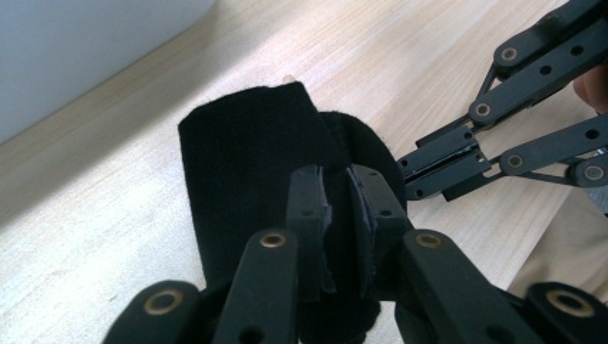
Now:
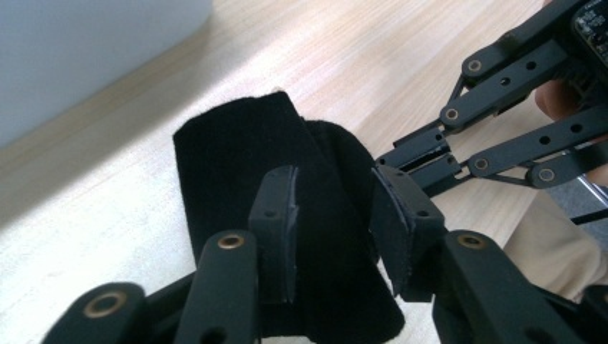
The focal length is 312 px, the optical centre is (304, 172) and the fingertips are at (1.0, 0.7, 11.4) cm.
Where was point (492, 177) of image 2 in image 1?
[527, 175]
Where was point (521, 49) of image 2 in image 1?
[565, 32]
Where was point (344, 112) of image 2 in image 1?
[360, 101]
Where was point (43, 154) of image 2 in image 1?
[46, 148]
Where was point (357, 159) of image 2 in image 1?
[374, 154]
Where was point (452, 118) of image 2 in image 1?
[483, 114]
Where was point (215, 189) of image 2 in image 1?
[223, 184]
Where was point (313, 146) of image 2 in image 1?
[329, 140]
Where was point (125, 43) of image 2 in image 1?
[126, 31]
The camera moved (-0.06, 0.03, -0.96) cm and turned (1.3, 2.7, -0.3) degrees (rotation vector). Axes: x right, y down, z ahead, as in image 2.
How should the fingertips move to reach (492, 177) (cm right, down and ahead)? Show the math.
Same point in image 1: (527, 175)
Lens distortion: small
Corrected for the turn = (527, 175) rotated by (-1.3, -2.7, 0.3) degrees = (506, 183)
Disparity in x = 506 - 492 = 14 px
Pixels from centre = 506 - 304 = 202 px
Depth = (focal length * move right - pixels from centre * move ahead) / disparity = (312 * (-0.06) - 202 * (-0.96)) / 14 = (-18.72 - (-193.92)) / 14 = 175.2 / 14 = 12.5 cm
Right of the camera = (x - centre x) * depth / focal length = (492 - 304) * 12.5 / 312 = 7.5 cm
Down from the camera = (y - centre y) * depth / focal length = (177 - 172) * 12.5 / 312 = 0.2 cm
From the fingertips = (right, down, depth) - fingertips = (7.5, 0.2, 12.5) - (1.0, 0.7, 11.4) = (6.5, -0.5, 1.1) cm
Would closing now pinch that exact spot? no
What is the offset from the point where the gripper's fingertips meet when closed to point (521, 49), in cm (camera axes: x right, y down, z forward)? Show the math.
Same point in image 1: (565, 32)
Lens distortion: small
Corrected for the turn = (565, 32) rotated by (-1.3, -2.7, 0.3) degrees = (539, 47)
Disparity in x = 539 - 521 = 18 px
Pixels from centre = 539 - 304 = 235 px
Depth = (focal length * move right - pixels from centre * move ahead) / disparity = (312 * (-0.06) - 235 * (-0.96)) / 18 = (-18.72 - (-225.6)) / 18 = 206.88 / 18 = 11.5 cm
Right of the camera = (x - centre x) * depth / focal length = (521 - 304) * 11.5 / 312 = 8.0 cm
Down from the camera = (y - centre y) * depth / focal length = (49 - 172) * 11.5 / 312 = -4.5 cm
From the fingertips = (right, down, depth) - fingertips = (8.0, -4.5, 11.5) - (1.0, 0.7, 11.4) = (7.0, -5.2, 0.1) cm
Would closing now pinch that exact spot? no
